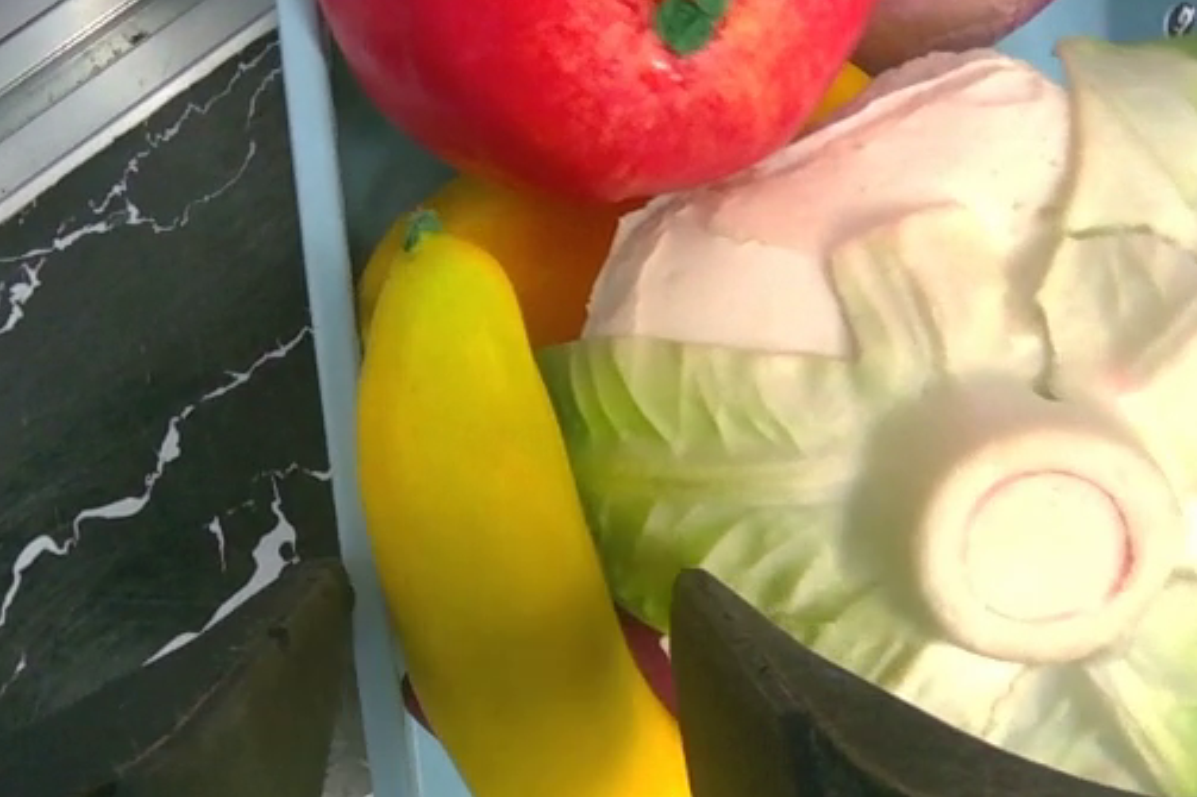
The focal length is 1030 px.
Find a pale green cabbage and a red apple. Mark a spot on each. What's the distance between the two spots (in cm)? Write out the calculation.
Pale green cabbage: at (1005, 460), depth ~ 12.7 cm
Red apple: at (600, 8), depth ~ 11.2 cm
Difference across the image ~ 7.1 cm
Depth difference = 12.7 - 11.2 = 1.5 cm
Straight-line distance = sqrt(difference across the image**2 + depth difference**2) = sqrt(7.1**2 + 1.5**2) = 7.3 cm
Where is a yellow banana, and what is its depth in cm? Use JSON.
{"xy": [505, 579], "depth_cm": 13.4}
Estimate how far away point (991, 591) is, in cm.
13.1
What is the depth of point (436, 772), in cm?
23.4
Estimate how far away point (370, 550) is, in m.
0.146
